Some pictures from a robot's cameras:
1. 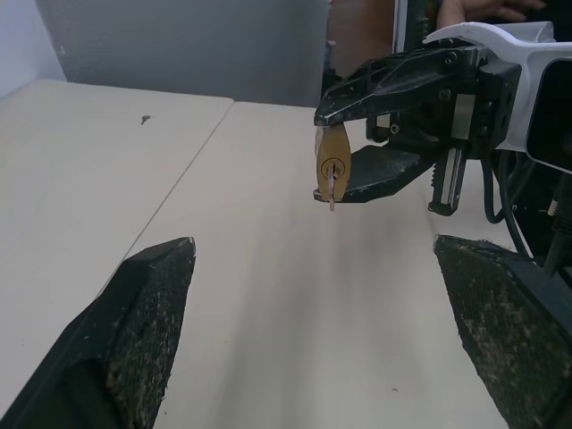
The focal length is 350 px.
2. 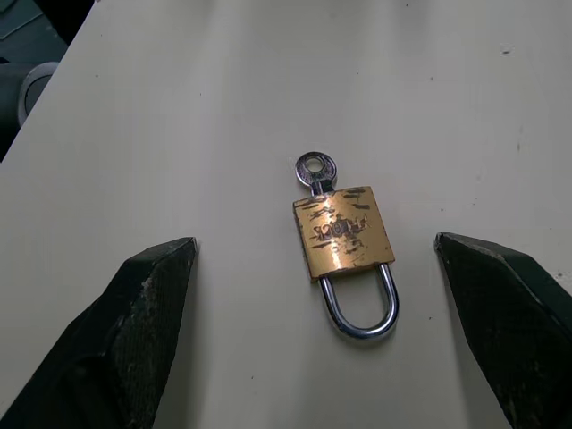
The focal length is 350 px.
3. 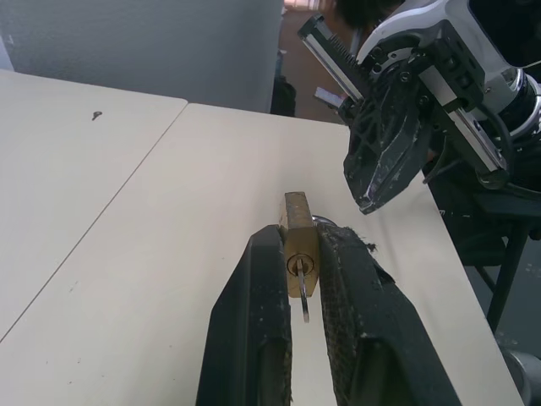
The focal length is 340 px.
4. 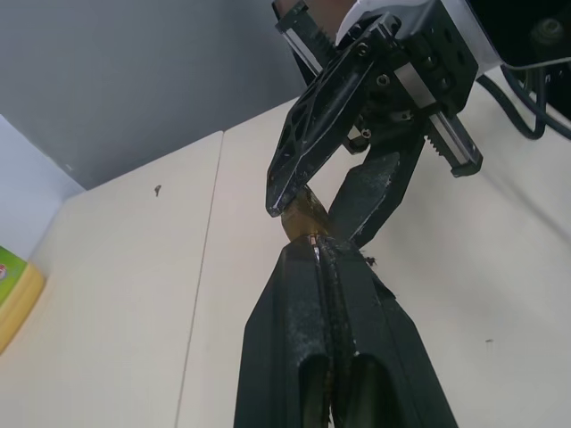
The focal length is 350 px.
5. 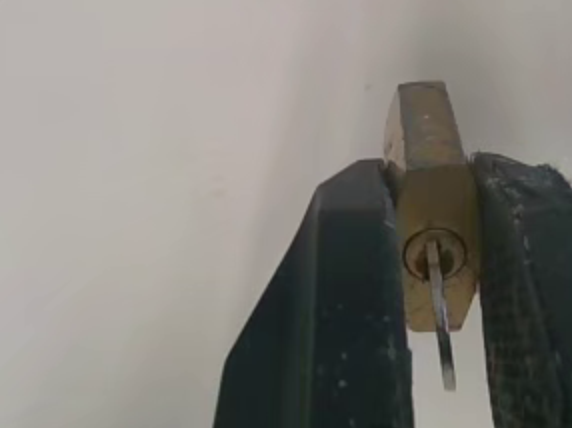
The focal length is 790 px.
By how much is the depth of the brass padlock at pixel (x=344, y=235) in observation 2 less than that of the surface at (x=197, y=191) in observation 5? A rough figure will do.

225 millimetres

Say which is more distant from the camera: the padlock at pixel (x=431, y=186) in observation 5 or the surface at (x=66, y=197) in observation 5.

The surface at (x=66, y=197) in observation 5

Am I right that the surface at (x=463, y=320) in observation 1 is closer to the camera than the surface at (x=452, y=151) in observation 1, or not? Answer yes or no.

Yes

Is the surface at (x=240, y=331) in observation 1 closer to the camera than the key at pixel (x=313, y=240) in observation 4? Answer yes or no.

No

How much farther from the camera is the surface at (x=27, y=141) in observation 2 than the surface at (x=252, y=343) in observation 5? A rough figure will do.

51 millimetres

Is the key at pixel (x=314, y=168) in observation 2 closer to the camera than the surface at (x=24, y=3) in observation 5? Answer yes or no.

Yes

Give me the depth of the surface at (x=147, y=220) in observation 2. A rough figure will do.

110 millimetres

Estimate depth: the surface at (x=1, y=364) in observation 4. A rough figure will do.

447 millimetres

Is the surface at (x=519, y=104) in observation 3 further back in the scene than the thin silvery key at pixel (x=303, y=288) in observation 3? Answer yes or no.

Yes

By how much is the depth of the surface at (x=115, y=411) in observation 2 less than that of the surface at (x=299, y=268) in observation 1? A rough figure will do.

255 millimetres

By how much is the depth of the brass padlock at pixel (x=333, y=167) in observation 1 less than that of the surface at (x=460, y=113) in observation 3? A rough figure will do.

28 millimetres

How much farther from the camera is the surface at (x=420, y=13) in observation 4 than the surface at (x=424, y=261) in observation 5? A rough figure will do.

24 millimetres

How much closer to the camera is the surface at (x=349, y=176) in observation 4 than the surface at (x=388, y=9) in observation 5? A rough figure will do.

296 millimetres

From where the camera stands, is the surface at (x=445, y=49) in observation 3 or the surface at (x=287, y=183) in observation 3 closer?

The surface at (x=445, y=49) in observation 3

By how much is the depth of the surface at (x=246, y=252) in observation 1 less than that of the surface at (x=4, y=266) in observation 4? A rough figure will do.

152 millimetres

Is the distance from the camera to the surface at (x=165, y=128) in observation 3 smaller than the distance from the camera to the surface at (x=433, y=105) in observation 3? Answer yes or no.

No

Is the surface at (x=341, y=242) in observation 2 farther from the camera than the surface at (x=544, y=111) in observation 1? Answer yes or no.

No

